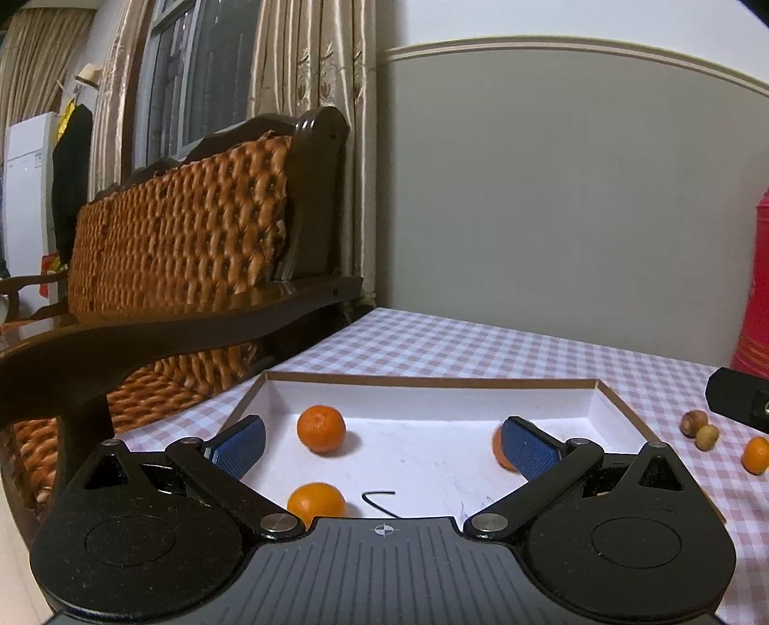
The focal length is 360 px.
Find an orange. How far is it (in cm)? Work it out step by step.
Position in the image: (321, 431)
Opposite edges: (296, 429), (345, 429)
Apparent size = 345 - 296 = 49 px
Physical size ≈ 3.8 cm
Depth = focal length · physical size / apparent size = 360 · 3.8 / 49 = 27.9 cm
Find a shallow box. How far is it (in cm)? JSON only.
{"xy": [417, 439], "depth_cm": 29.4}
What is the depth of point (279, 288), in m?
0.528
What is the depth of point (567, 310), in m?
0.570
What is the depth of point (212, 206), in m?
0.645
